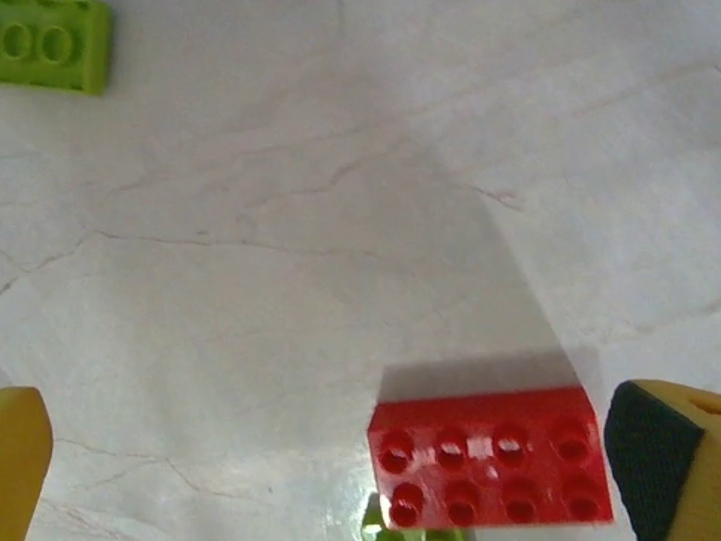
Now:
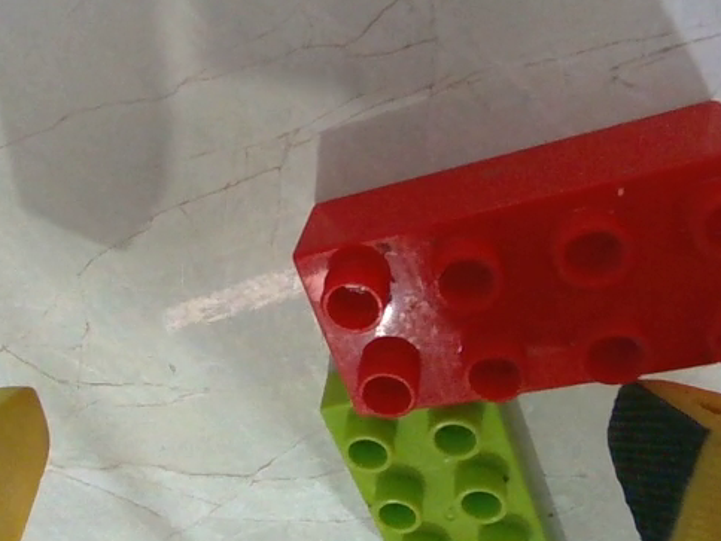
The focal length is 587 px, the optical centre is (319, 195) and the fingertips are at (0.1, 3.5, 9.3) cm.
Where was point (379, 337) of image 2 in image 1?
[404, 482]
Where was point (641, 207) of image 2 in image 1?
[537, 434]
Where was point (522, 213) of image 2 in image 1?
[480, 427]
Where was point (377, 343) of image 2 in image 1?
[403, 485]
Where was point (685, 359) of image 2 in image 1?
[556, 520]
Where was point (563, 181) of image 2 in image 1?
[504, 412]
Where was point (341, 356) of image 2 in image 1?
[384, 489]
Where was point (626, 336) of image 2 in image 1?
[527, 501]
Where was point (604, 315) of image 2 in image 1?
[517, 487]
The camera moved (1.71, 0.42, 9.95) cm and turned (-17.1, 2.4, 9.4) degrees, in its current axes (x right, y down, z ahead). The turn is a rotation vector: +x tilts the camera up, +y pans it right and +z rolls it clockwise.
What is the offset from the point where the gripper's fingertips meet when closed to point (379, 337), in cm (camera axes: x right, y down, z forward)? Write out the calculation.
Same point in image 1: (404, 482)
Lens distortion: small
Corrected for the turn = (404, 482) rotated by (17.1, -2.4, -9.4) degrees = (401, 274)
Shift in y = 274 − 337 = -63 px
Pixels from centre = 274 − 195 = 79 px
Depth = (focal length × move down − pixels from centre × move ahead) ÷ shift = (587 × 0.42 − 79 × 9.95) ÷ (-63) = (246.54 − 786.05) ÷ (-63) = -539.51 ÷ (-63) = 8.6 cm
Right of the camera = (x − centre x) × depth ÷ focal length = (379 − 319) × 8.6 ÷ 587 = 0.9 cm
Down from the camera = (y − centre y) × depth ÷ focal length = (337 − 195) × 8.6 ÷ 587 = 2.1 cm
Offset = (right, down, depth) − fingertips = (0.9, 2.1, 8.6) − (0.1, 3.5, 9.3) = (0.8, -1.4, -0.7) cm
Is that point where the fingertips would close? maybe
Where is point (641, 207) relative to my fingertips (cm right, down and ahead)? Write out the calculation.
Same point in image 1: (537, 434)
Lens distortion: small
Corrected for the turn = (537, 434) rotated by (17.1, -2.4, -9.4) degrees = (516, 213)
Shift in x = 516 − 641 = -125 px
Pixels from centre = 516 − 319 = 197 px
Depth = (focal length × move right − pixels from centre × move ahead) ÷ shift = (587 × 1.71 − 197 × 9.95) ÷ (-125) = (1003.77 − 1960.15) ÷ (-125) = -956.38 ÷ (-125) = 7.7 cm
Right of the camera = (x − centre x) × depth ÷ focal length = (641 − 319) × 7.7 ÷ 587 = 4.2 cm
Down from the camera = (y − centre y) × depth ÷ focal length = (207 − 195) × 7.7 ÷ 587 = 0.2 cm
Offset = (right, down, depth) − fingertips = (4.2, 0.2, 7.7) − (0.1, 3.5, 9.3) = (4.1, -3.3, -1.6) cm
Is that point where the fingertips would close? no
